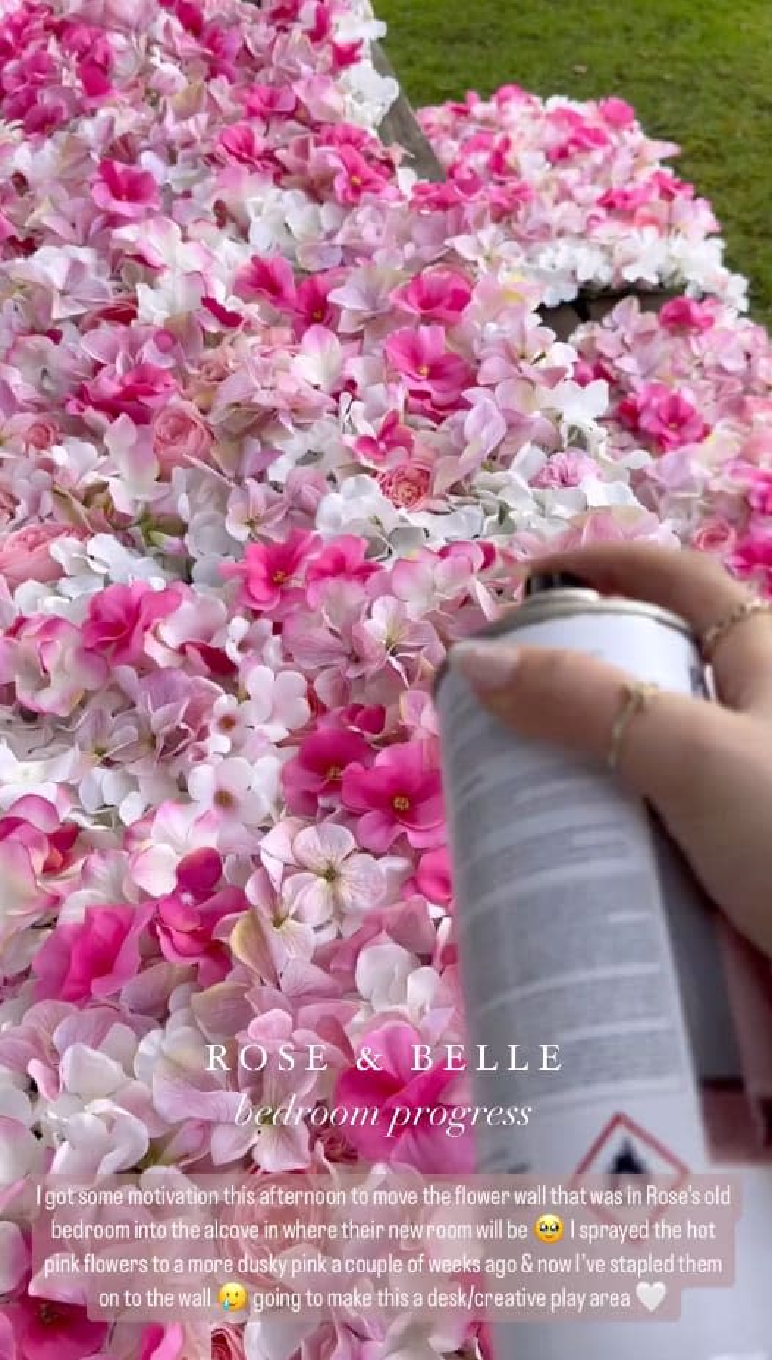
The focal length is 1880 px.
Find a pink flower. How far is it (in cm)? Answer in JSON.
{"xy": [397, 1099], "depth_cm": 78.1}
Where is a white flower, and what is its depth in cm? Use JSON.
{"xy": [237, 788], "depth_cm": 91.5}
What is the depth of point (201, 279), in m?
1.24
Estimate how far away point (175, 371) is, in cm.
119.1
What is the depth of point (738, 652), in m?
0.68
